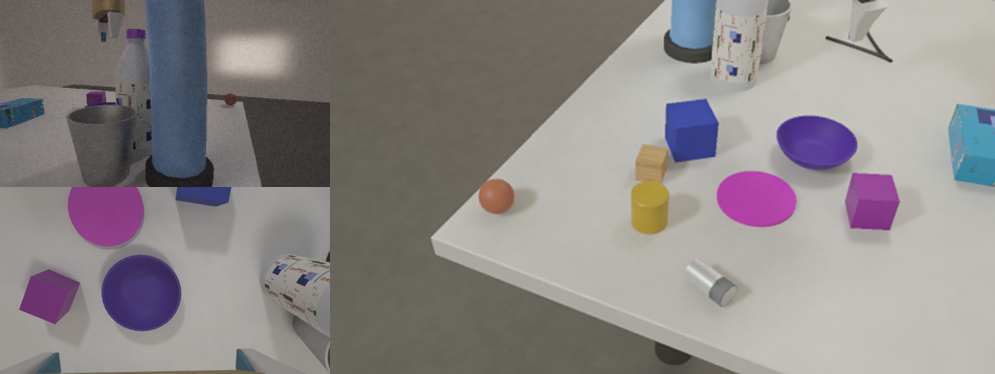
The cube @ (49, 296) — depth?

Around 0.269 metres.

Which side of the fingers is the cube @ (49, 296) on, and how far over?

From here, 0.126 metres left.

